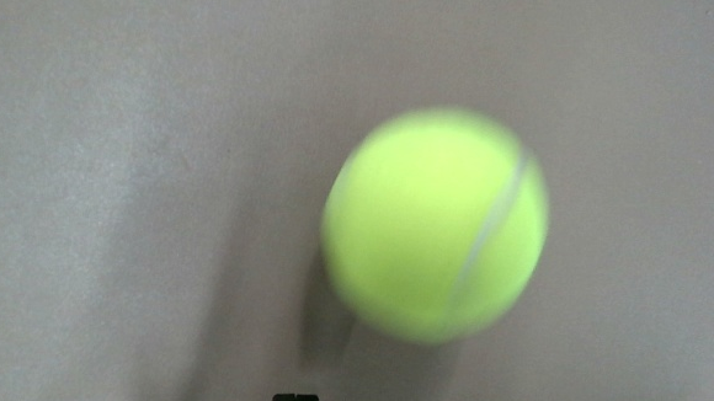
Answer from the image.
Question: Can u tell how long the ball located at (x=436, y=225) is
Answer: My estimate is 9.0 centimeters.

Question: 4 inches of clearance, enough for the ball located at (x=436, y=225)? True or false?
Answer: True

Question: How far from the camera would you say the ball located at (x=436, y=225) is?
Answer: The ball located at (x=436, y=225) sits about 12.3 centimeters away.

